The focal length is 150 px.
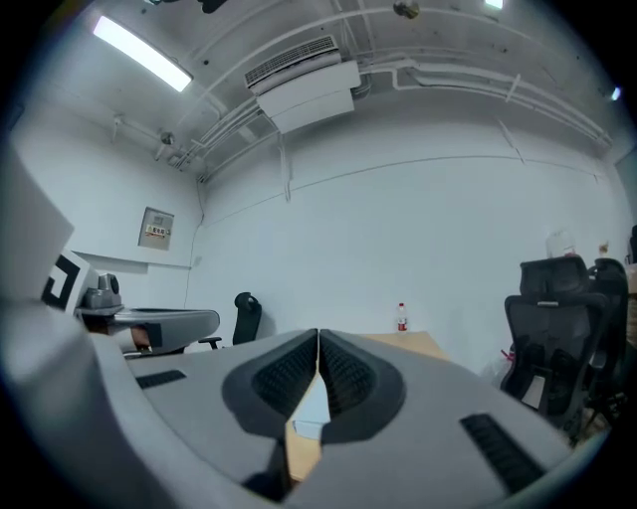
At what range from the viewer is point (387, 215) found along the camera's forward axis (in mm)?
1114

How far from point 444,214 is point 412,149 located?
0.69m

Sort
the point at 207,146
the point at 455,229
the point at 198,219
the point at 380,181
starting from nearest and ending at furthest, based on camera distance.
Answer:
the point at 455,229 < the point at 380,181 < the point at 207,146 < the point at 198,219

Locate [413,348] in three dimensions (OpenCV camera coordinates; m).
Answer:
(0.539, 0.547, 0.695)

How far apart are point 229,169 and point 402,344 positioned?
9.649 ft

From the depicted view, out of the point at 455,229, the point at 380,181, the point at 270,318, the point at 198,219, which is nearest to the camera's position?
the point at 455,229

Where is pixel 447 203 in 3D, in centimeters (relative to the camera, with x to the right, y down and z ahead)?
(102.7, -40.4, 96.2)

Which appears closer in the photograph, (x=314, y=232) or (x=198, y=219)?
(x=314, y=232)

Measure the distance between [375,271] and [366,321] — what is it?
1.253ft

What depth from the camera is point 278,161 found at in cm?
160.6

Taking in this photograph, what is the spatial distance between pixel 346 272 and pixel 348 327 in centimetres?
42.8

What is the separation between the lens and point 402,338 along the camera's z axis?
854 millimetres

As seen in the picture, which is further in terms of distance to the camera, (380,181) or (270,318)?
(270,318)

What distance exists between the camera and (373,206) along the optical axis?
1160 mm

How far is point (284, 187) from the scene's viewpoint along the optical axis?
58.09 inches

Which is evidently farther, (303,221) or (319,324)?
(303,221)

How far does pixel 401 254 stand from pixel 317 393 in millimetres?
1202

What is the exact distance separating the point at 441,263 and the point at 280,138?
212.1cm

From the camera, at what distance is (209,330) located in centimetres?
12.6

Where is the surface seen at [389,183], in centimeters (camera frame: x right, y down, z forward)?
(59.4, -59.7, 114.3)

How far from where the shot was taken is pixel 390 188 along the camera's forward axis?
1.14 metres

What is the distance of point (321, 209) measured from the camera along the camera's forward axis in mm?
1305

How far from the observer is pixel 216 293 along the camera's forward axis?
157.4cm
